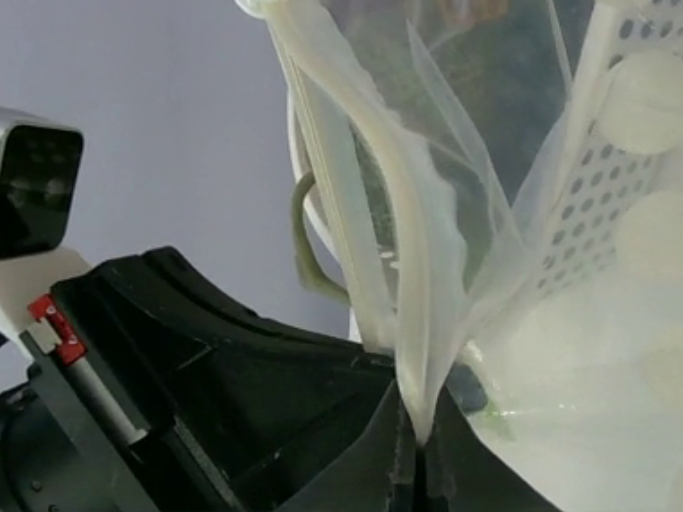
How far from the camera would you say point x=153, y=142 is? approx. 538mm
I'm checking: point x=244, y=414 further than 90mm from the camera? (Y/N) Y
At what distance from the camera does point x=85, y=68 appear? approx. 500mm
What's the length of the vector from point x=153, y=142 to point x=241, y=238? approx. 106mm
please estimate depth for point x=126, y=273 approx. 219mm
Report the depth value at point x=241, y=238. approx. 597mm
